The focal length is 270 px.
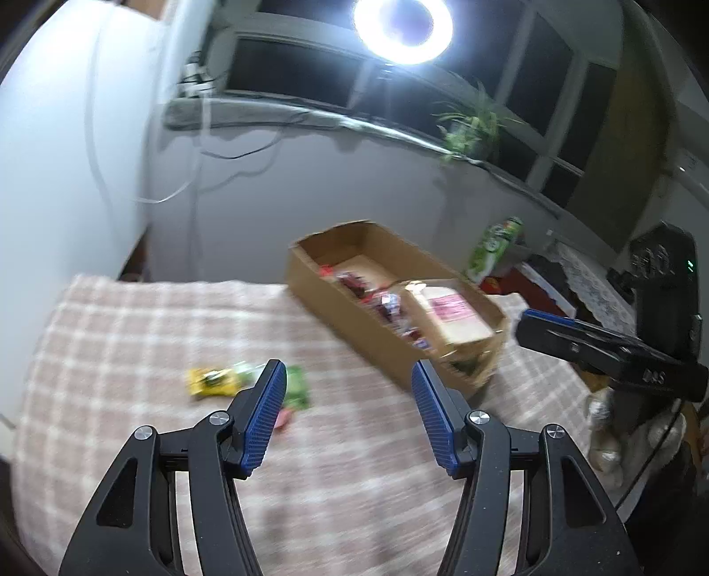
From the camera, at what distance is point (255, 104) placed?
0.475m

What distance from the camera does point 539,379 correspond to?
33.6cm

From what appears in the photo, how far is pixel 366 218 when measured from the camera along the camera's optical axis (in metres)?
0.756

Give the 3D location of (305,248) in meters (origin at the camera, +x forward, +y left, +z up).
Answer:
(0.328, 0.055, 0.057)

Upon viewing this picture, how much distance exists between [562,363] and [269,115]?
0.794 metres

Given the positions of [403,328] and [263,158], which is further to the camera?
[263,158]

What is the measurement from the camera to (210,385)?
204 millimetres

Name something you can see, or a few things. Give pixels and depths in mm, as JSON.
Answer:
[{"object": "checked cloth", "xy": [132, 336], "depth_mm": 212}, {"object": "bagged bread loaf", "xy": [451, 314], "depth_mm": 288}, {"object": "cardboard box", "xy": [354, 319], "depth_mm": 273}, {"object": "green carton", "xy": [492, 247], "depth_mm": 905}]

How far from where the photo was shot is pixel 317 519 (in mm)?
151

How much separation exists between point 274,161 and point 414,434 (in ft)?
2.045

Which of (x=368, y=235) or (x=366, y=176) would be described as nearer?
(x=368, y=235)

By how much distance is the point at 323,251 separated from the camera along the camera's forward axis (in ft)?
1.205

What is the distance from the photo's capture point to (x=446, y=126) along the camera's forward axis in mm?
686

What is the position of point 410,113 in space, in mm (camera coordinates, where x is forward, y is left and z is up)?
(1229, -335, 991)

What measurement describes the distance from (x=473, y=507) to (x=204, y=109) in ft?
2.269

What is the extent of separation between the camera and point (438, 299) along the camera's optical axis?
30.5 centimetres

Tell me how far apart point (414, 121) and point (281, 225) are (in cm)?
110.2

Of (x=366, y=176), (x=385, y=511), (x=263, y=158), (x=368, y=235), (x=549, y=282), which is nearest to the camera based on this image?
(x=385, y=511)
